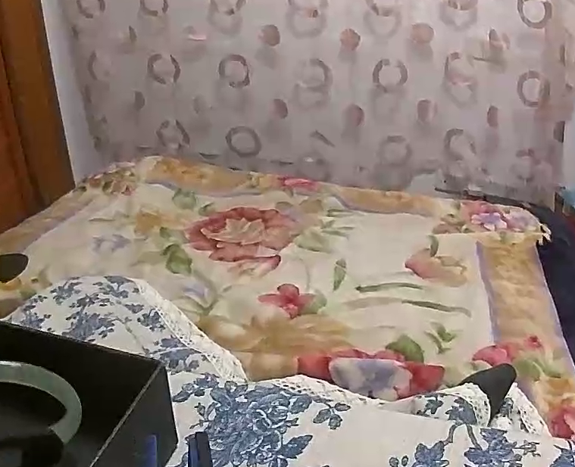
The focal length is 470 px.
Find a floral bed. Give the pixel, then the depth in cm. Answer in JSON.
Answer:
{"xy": [327, 275], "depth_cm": 91.9}

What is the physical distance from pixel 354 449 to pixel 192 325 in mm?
539

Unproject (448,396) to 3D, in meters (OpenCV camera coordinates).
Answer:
(0.191, 0.173, 0.491)

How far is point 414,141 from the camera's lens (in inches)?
76.06

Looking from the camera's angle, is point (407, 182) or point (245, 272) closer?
point (245, 272)

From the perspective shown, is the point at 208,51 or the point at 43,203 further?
the point at 208,51

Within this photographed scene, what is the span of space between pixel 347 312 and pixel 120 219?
0.615 metres

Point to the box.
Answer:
[130, 396]

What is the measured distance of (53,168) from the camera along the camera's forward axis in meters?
1.525

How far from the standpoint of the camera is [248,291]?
84.1cm

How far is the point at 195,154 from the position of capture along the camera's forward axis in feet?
7.006

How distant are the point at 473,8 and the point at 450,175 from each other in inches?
28.70

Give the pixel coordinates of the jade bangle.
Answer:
(54, 401)

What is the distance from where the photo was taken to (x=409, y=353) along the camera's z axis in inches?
27.59

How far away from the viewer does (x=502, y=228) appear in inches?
44.35

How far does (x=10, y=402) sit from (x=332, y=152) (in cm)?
189.5

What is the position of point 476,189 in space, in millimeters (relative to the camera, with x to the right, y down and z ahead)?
(832, -221, 1936)

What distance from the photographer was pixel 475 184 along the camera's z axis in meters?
1.929

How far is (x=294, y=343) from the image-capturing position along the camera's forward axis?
0.698m

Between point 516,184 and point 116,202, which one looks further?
point 516,184
